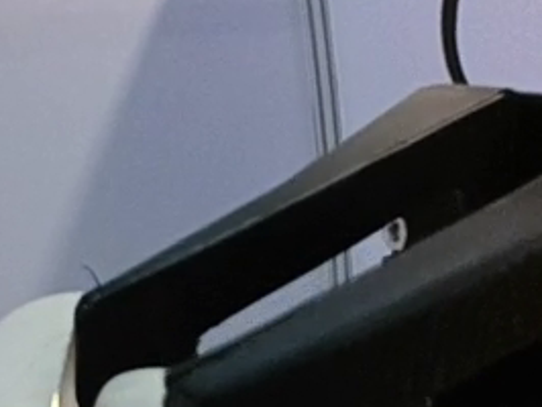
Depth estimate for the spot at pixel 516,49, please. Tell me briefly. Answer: The spot at pixel 516,49 appears at a camera distance of 34.2 in.
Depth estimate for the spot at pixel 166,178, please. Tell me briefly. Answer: The spot at pixel 166,178 appears at a camera distance of 33.2 in.
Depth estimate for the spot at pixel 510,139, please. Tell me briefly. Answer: The spot at pixel 510,139 appears at a camera distance of 4.1 in.
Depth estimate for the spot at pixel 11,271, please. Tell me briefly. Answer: The spot at pixel 11,271 appears at a camera distance of 26.9 in.
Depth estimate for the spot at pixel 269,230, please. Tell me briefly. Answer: The spot at pixel 269,230 appears at a camera distance of 3.3 in.
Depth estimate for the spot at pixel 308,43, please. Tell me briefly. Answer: The spot at pixel 308,43 appears at a camera distance of 41.4 in.
